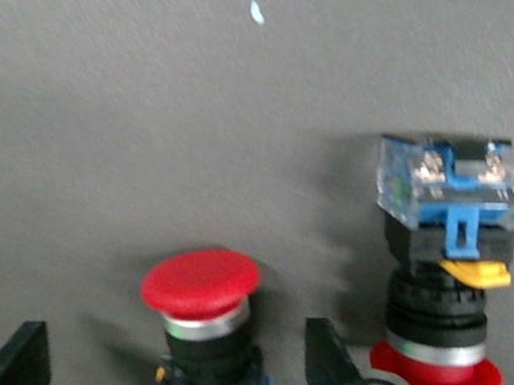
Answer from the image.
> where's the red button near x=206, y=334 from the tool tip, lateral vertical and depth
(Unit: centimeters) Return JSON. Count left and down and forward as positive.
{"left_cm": -1.0, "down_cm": -1.5, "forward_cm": -1.8}
